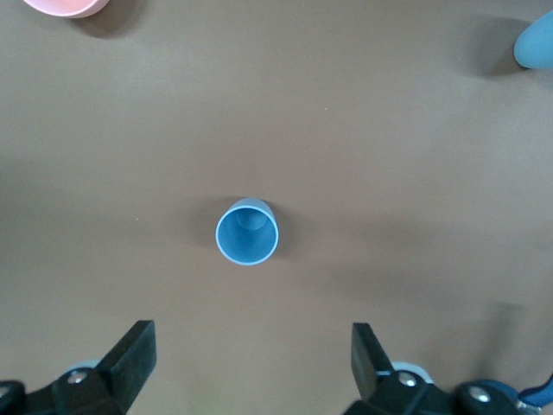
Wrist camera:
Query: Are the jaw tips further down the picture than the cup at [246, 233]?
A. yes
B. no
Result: A. yes
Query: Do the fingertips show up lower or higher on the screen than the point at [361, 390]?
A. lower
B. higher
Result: B. higher
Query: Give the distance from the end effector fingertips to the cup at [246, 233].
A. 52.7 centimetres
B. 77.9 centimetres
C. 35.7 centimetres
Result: C. 35.7 centimetres
